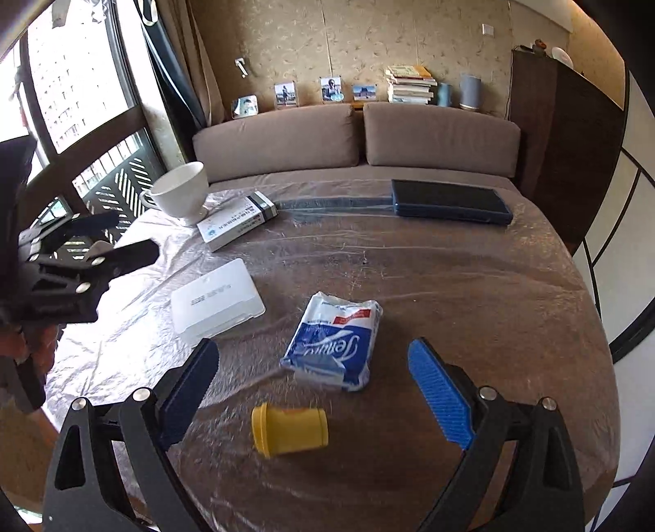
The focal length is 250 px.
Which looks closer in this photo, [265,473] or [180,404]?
[180,404]

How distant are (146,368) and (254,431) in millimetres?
146

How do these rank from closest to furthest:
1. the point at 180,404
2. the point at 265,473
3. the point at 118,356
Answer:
1. the point at 180,404
2. the point at 265,473
3. the point at 118,356

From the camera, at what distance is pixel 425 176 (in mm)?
1128

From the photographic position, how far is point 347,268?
0.237 m

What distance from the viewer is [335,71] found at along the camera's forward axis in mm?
1121

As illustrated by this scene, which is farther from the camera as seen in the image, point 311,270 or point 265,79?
point 265,79

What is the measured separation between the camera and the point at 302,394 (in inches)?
6.55

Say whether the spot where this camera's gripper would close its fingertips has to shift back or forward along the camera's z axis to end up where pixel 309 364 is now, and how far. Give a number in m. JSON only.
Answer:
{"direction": "forward", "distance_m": 0.026}

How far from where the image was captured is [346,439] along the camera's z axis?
0.465 feet

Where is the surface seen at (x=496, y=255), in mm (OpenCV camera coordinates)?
(195, -22, 219)

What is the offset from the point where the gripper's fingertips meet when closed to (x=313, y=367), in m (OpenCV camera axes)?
(-0.002, 0.022, 0.023)

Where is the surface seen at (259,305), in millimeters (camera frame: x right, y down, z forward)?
(-46, 25, 208)

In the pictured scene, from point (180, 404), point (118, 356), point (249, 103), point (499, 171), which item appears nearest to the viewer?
point (180, 404)

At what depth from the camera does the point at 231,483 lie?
12.2cm

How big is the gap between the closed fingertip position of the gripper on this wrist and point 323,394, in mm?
60

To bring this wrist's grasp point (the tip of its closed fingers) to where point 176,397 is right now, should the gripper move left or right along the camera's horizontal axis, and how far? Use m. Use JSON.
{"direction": "left", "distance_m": 0.048}

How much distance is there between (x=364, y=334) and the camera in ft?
0.515

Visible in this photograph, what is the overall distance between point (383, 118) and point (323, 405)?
1.294 meters

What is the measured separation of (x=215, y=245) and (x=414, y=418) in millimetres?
265

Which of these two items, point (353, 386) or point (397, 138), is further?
point (397, 138)

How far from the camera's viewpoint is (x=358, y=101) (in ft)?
3.921

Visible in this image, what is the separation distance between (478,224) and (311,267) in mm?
207

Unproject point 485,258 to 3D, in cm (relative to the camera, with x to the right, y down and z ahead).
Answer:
(17.8, -1.8, 21.9)

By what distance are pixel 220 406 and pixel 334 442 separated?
8.9 cm

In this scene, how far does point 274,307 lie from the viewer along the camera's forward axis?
8.63 inches

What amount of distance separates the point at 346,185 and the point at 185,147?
1387 millimetres
